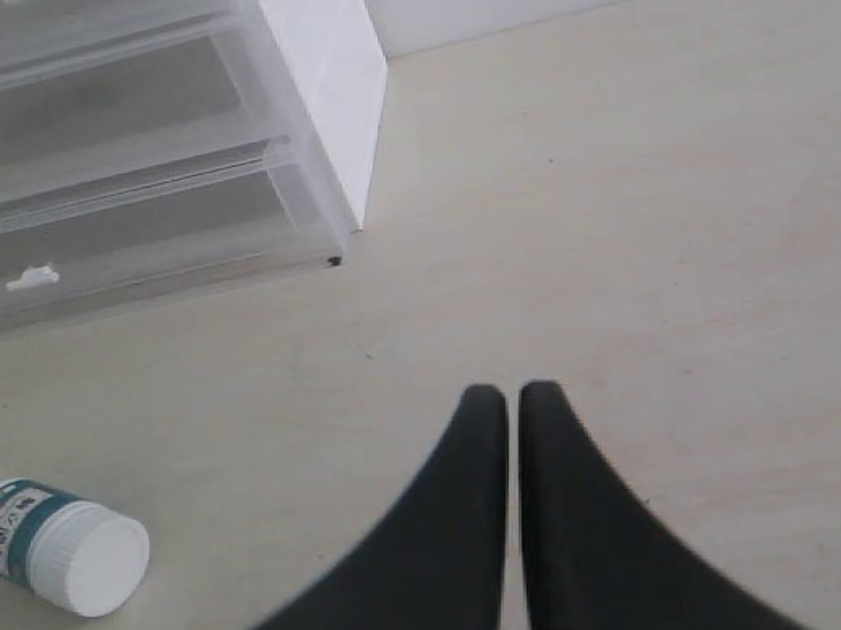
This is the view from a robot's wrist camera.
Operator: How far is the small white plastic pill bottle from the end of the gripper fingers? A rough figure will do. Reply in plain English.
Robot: Distance from the fingertips to the small white plastic pill bottle: 10 inches.
